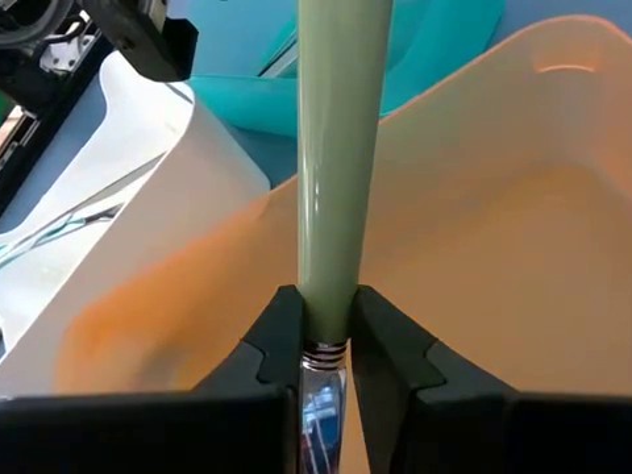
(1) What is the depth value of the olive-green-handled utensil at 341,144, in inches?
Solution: 3.2
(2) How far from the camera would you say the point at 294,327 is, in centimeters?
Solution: 7.8
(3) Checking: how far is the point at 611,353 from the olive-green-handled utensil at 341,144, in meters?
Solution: 0.137
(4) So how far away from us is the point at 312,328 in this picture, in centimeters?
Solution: 7.8
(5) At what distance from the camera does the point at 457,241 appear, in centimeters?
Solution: 20.2
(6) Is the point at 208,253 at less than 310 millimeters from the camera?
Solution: Yes.
